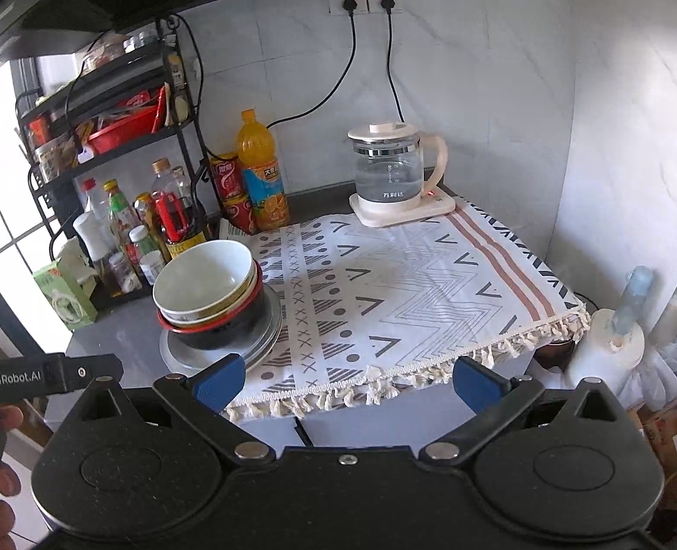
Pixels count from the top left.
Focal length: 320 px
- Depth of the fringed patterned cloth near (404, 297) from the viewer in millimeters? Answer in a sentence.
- The estimated depth of the fringed patterned cloth near (404, 297) from the camera is 508 mm.
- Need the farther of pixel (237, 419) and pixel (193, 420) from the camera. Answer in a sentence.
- Between pixel (237, 419) and pixel (193, 420), the one lying at greater depth is pixel (237, 419).
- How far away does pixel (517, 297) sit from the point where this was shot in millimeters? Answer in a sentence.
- The depth of pixel (517, 297) is 466 mm.
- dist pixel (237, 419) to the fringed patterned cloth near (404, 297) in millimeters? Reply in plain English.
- Straight-line distance, pixel (237, 419) to the fringed patterned cloth near (404, 297): 315 mm.
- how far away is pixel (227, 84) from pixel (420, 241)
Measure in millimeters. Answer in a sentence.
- The distance separating pixel (420, 241) and pixel (227, 84) is roughly 540 mm.
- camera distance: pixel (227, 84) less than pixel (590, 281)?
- yes
